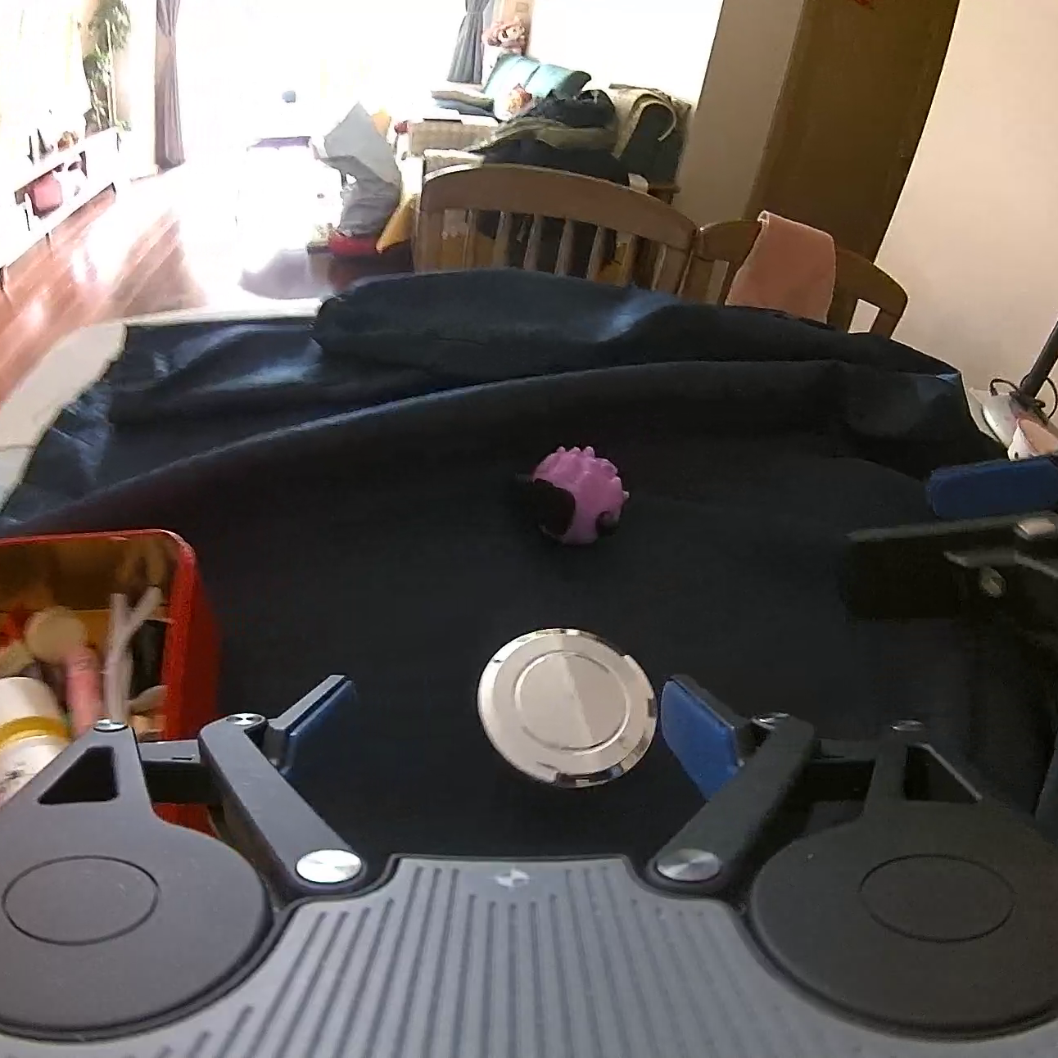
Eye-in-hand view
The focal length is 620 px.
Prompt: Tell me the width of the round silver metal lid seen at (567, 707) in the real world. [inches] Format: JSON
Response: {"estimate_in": 3.0}

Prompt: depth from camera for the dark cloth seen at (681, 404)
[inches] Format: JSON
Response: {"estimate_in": 15.2}

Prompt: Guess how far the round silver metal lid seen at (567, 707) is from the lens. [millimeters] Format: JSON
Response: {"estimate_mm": 250}

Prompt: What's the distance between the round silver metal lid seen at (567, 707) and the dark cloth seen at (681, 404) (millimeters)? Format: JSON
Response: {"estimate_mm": 228}

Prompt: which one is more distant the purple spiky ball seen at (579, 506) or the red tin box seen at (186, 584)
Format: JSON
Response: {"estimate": "purple spiky ball"}

